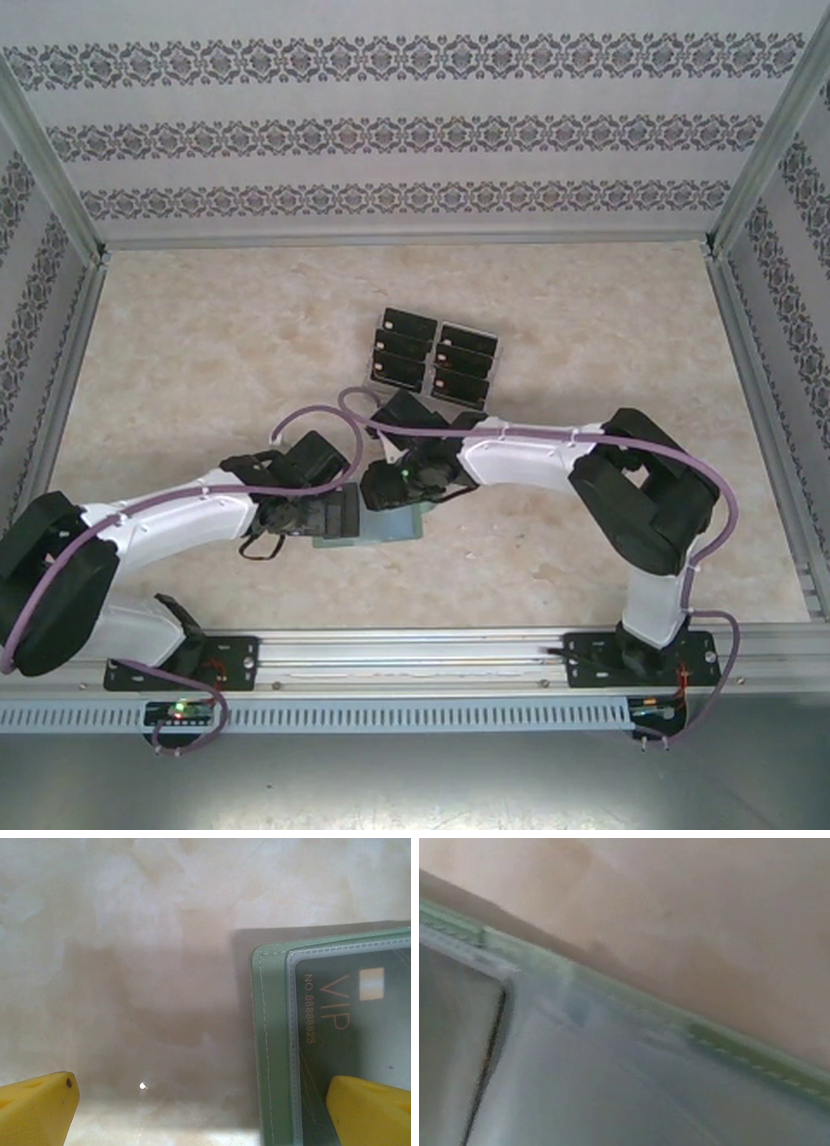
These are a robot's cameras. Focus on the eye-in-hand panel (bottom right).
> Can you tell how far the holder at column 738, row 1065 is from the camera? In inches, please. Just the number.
3.5
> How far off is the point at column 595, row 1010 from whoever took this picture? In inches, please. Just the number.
3.8
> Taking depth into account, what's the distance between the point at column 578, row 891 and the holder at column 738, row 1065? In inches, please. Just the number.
1.7
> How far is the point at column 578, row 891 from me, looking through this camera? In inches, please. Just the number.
3.9
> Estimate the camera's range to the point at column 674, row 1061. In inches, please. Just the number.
3.6
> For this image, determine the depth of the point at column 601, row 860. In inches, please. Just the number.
3.8
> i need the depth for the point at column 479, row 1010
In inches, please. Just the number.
4.0
